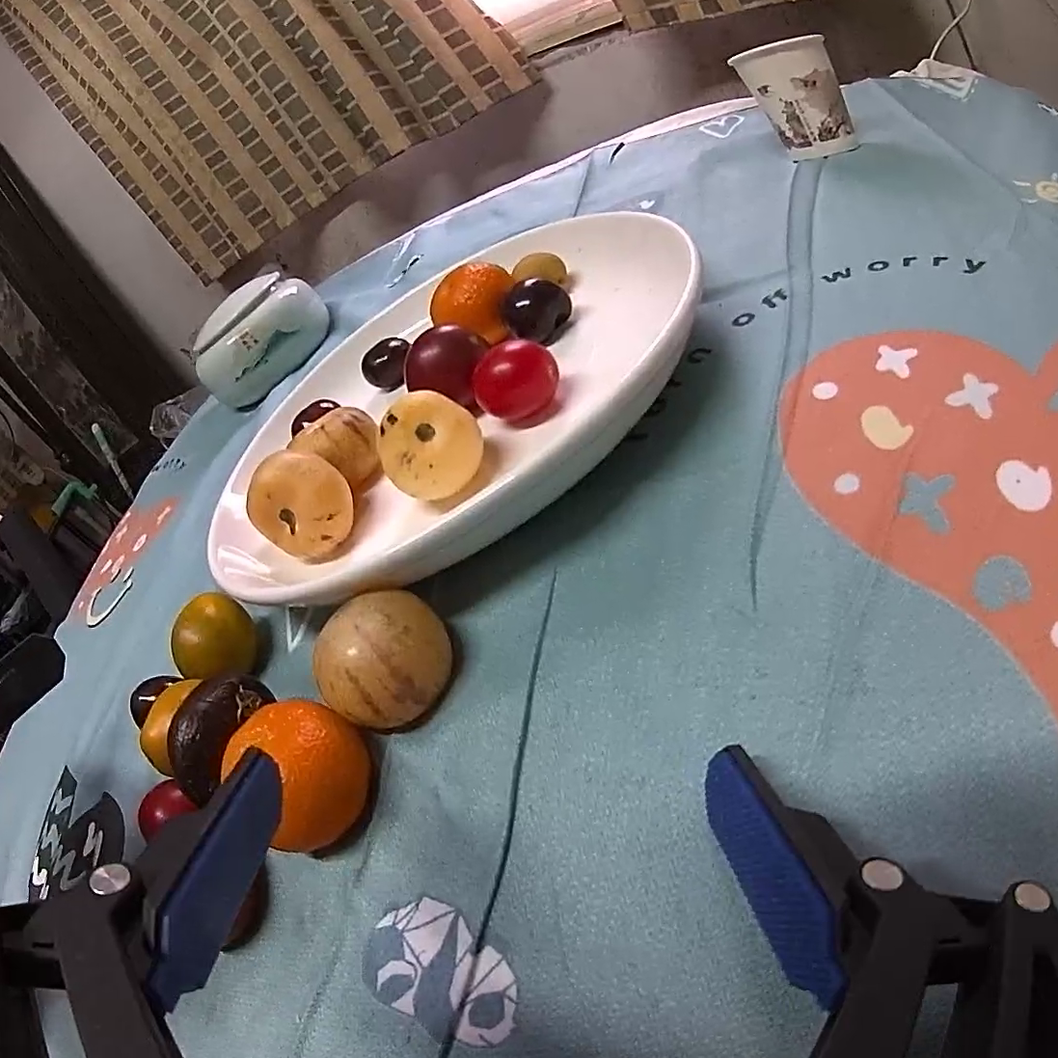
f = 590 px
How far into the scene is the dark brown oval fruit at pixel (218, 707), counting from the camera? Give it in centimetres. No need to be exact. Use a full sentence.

Along the camera's viewing axis, the dark brown oval fruit at pixel (218, 707) is 17 cm out.

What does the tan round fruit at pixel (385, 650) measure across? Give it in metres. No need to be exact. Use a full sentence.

For the tan round fruit at pixel (385, 650), the width is 0.04 m.

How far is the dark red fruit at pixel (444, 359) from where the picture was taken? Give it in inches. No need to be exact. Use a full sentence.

Measured from the camera, the dark red fruit at pixel (444, 359) is 9 in away.

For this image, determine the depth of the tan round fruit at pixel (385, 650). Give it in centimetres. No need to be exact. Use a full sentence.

The tan round fruit at pixel (385, 650) sits 16 cm from the camera.

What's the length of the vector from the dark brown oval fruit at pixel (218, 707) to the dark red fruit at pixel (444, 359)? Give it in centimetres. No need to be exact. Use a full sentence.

Between the dark brown oval fruit at pixel (218, 707) and the dark red fruit at pixel (444, 359), the distance is 16 cm.

